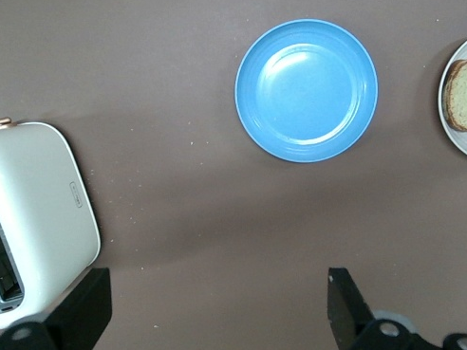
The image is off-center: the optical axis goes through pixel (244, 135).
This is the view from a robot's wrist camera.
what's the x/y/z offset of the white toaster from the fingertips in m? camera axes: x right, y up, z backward (-0.243, 0.004, -0.234)
